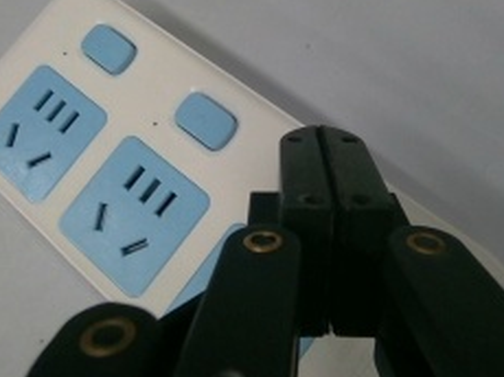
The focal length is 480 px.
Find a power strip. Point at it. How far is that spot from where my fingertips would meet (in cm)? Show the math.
Where the fingertips would meet: pixel (306, 156), depth ≈ 11.2 cm
Power strip: pixel (119, 136), depth ≈ 14.0 cm
Ahead = object depth - fingertip depth = 14.0 - 11.2 = 2.8 cm
Right of the fingertips ≈ -5.3 cm
Down from the fingertips ≈ -0.4 cm
Straight-line distance = sqrt(ahead^2 + right^2 + down^2) = sqrt(2.8^2 + (-5.3)^2 + (-0.4)^2) = 6.0 cm
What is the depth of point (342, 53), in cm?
16.5
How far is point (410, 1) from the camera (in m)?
0.17
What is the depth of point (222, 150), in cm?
13.3
